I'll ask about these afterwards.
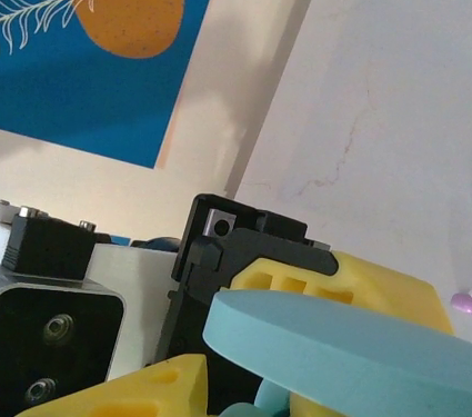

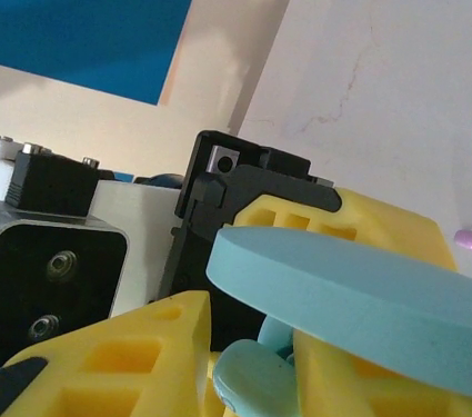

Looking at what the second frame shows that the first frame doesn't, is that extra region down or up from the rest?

down

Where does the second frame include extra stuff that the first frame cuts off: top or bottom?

bottom

